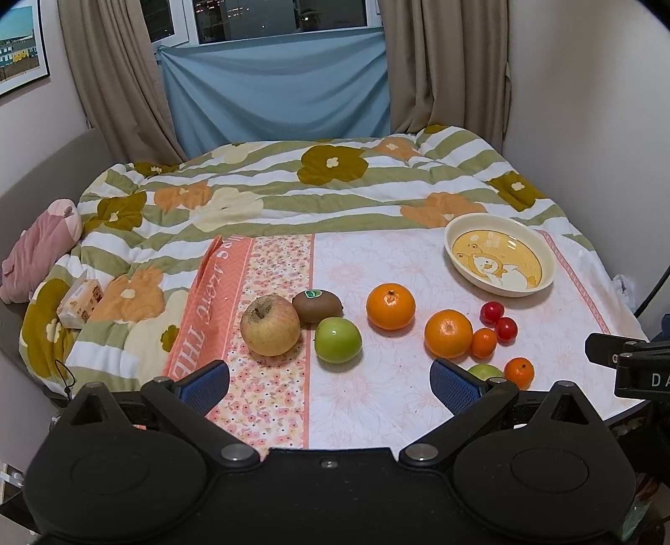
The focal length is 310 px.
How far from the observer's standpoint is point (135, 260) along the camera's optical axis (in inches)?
34.07

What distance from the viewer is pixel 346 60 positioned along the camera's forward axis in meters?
1.241

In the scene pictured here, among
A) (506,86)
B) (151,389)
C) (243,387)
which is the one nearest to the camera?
(151,389)

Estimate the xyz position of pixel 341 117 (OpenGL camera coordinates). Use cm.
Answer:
(5.8, 90.7, -145.9)

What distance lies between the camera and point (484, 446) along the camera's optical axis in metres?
0.058

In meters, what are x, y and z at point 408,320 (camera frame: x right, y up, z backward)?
(0.096, -0.036, -0.375)

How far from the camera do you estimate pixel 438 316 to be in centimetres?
35.2

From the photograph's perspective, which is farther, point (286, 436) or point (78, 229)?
point (78, 229)

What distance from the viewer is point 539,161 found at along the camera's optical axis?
3.637ft

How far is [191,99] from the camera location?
1293 millimetres

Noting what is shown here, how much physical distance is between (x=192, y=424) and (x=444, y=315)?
1.072 ft

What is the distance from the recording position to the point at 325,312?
390 mm

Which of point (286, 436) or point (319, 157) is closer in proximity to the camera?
point (286, 436)

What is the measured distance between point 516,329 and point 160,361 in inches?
26.81

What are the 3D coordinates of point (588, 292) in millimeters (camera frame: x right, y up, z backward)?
(443, -3, -399)

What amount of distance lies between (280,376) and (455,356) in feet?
0.682

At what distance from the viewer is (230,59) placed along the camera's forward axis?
1179 millimetres

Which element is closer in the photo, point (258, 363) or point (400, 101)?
point (258, 363)

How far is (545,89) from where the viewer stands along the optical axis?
0.884m

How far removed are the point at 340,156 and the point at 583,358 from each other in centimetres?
100.3

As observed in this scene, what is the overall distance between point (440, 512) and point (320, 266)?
45.5cm

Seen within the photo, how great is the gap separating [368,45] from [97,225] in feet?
4.724

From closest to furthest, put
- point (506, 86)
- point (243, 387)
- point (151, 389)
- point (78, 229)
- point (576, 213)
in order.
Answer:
1. point (151, 389)
2. point (243, 387)
3. point (78, 229)
4. point (576, 213)
5. point (506, 86)
